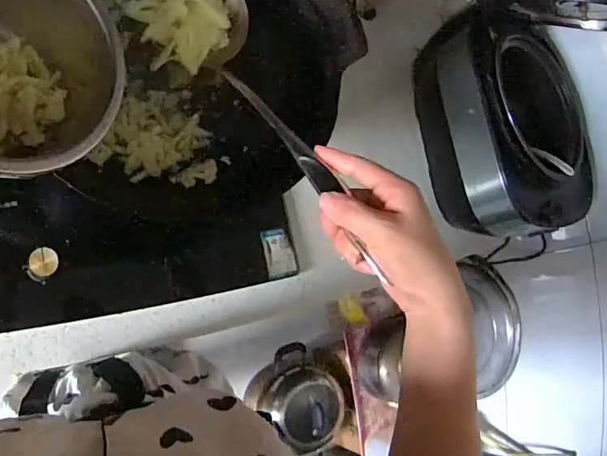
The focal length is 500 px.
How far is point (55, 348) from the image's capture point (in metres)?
0.541

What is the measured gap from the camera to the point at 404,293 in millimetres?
338

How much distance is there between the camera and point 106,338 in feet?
1.895

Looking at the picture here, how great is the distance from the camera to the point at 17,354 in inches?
20.31

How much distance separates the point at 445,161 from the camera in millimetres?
768

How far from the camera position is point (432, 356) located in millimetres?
339

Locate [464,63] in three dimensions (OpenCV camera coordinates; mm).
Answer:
(249, -223, 676)

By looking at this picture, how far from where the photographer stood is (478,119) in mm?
663

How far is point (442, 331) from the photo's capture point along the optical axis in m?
0.331

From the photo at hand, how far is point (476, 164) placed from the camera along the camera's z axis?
0.681 meters
